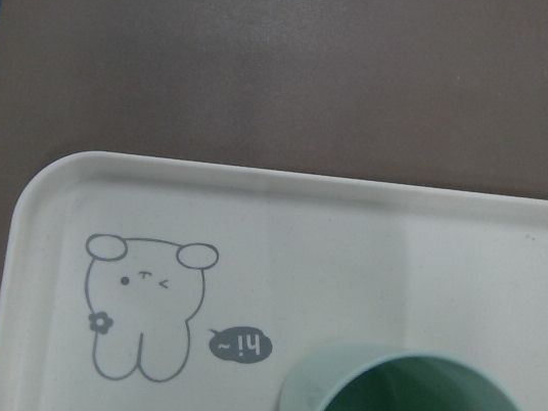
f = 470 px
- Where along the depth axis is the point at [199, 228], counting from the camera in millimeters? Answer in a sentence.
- From the viewpoint of this photo, the point at [199, 228] is 220 millimeters away.
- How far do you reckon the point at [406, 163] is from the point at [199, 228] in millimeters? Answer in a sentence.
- The vector from the point at [406, 163] to the point at [199, 228] has a length of 109 millimeters.
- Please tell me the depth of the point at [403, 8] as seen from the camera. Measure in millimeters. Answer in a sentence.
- From where the picture was taken, the point at [403, 8] is about 251 millimeters away.
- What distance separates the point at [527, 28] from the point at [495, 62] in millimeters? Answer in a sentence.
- The vector from the point at [527, 28] to the point at [495, 62] has a length of 28 millimeters.
